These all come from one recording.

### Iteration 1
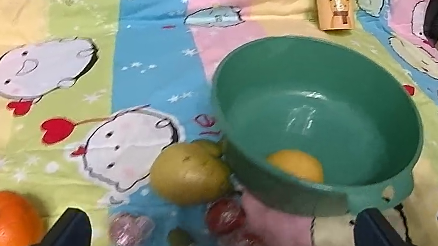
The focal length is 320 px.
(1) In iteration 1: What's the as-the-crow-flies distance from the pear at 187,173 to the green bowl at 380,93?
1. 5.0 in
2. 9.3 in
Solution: 2

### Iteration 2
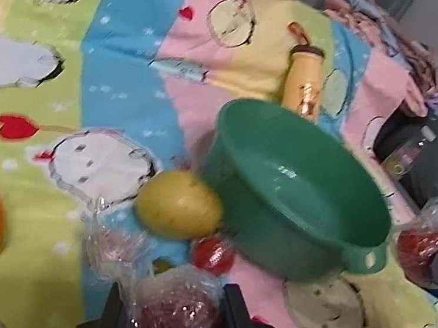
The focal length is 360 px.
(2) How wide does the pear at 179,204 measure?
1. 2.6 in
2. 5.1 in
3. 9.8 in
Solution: 1

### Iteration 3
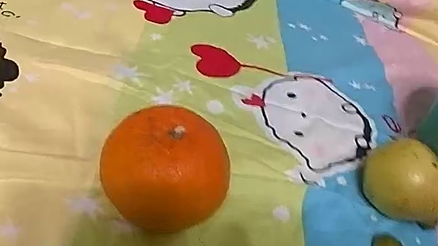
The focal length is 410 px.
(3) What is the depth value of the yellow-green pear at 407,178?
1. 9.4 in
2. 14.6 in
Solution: 1
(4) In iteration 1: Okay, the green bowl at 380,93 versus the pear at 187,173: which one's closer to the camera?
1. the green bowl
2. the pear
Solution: 2
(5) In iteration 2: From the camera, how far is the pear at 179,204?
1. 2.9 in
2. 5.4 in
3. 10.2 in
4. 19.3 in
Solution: 3
